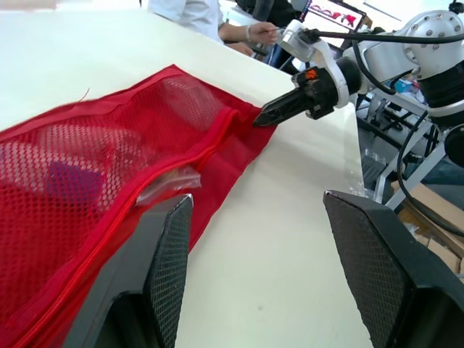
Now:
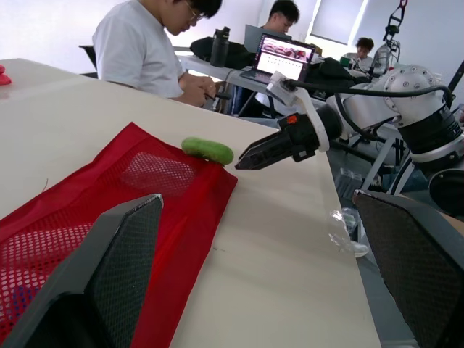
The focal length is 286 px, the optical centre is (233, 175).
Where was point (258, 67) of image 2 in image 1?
hidden
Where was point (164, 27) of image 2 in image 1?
out of view
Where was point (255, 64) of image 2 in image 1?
hidden
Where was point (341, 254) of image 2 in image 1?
hidden
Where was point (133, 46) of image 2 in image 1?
out of view
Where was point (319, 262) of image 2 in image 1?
hidden
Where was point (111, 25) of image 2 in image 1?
out of view
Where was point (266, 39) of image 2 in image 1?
out of view
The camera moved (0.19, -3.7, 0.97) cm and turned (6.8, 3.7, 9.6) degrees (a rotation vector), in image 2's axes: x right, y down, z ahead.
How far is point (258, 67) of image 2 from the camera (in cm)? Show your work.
Same point in image 1: hidden, so can't triangulate
Estimated depth ≈ 151.5 cm
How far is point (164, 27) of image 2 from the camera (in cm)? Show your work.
Same point in image 1: out of view, so can't triangulate
Estimated depth ≈ 99.4 cm
